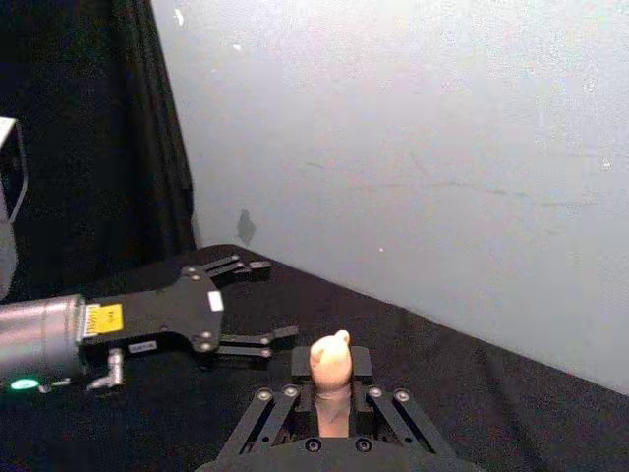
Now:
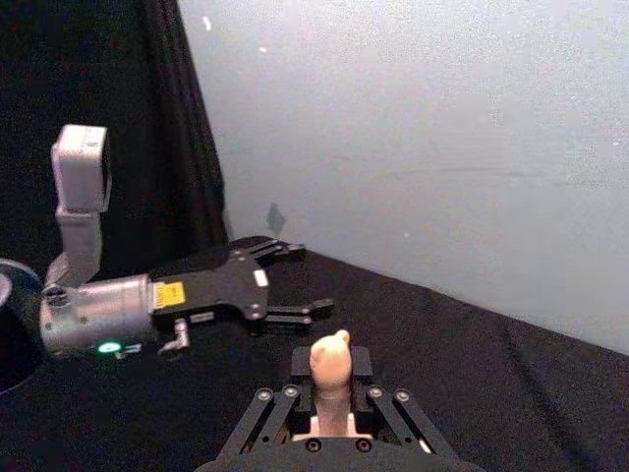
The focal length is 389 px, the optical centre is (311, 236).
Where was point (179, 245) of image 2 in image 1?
[143, 251]
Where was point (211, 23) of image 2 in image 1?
[184, 16]
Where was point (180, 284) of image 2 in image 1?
[119, 307]
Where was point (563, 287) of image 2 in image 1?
[546, 313]
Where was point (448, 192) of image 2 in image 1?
[428, 207]
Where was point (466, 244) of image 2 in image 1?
[445, 263]
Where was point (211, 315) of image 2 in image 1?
[154, 344]
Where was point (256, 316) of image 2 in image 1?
[206, 347]
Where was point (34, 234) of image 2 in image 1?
out of view
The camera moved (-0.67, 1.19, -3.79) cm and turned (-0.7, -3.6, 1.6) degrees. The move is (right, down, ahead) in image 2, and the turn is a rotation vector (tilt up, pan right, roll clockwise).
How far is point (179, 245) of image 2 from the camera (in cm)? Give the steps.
Same point in image 1: (143, 251)
Lens distortion: small
Corrected for the turn = (143, 251) rotated by (0.7, 3.6, -1.6) degrees = (172, 250)
Shift in x = 172 - 179 = -7 px, too small to triangulate
Depth by eye ≈ 99.0 cm
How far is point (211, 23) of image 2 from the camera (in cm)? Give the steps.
Same point in image 1: (184, 16)
Lens distortion: small
Corrected for the turn = (184, 16) rotated by (0.7, 3.6, -1.6) degrees = (204, 17)
Shift in x = 204 - 211 = -7 px, too small to triangulate
Depth by eye ≈ 77.6 cm
